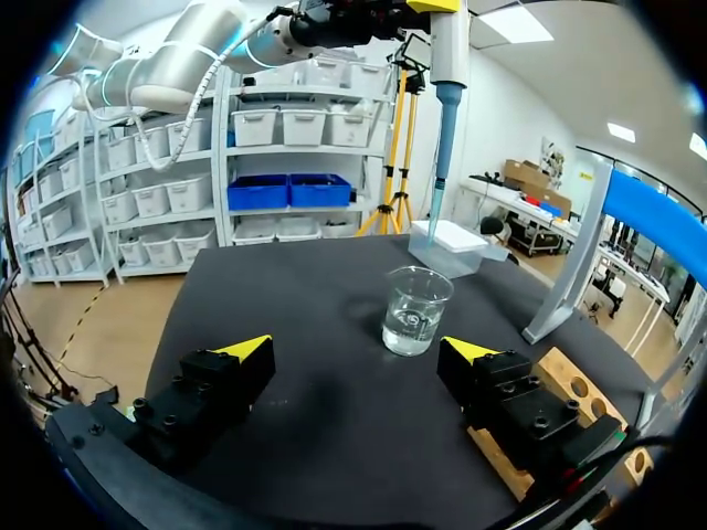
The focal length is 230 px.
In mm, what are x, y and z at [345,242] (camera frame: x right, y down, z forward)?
(-28, -33, 498)

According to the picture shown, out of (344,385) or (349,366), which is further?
(349,366)

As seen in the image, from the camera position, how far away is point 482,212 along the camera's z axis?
274.1 cm

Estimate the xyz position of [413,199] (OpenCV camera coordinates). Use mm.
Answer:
(594, -628, 2400)

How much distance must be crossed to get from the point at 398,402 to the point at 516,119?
12.450 ft

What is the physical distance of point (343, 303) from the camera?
1.031 ft

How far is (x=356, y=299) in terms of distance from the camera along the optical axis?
0.324 m

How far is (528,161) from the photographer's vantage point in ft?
8.756

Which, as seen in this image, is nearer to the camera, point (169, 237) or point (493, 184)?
point (169, 237)

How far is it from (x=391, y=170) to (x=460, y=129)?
1429mm

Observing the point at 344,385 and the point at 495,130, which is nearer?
the point at 344,385

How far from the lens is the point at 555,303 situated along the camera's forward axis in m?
0.225

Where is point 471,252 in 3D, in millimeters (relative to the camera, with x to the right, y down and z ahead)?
(204, -10, 387)

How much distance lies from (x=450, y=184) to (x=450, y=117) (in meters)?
2.638

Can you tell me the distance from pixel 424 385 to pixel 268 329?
18.5 cm

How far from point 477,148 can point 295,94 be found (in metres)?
2.210

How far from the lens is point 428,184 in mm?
2377

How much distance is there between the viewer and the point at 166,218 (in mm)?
1240

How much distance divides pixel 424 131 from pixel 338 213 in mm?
1237

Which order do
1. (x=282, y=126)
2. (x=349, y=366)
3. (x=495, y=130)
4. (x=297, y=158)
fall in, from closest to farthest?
(x=349, y=366), (x=282, y=126), (x=297, y=158), (x=495, y=130)

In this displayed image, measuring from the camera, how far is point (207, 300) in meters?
0.279

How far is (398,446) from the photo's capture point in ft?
0.470

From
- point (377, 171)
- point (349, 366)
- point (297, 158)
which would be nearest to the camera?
point (349, 366)
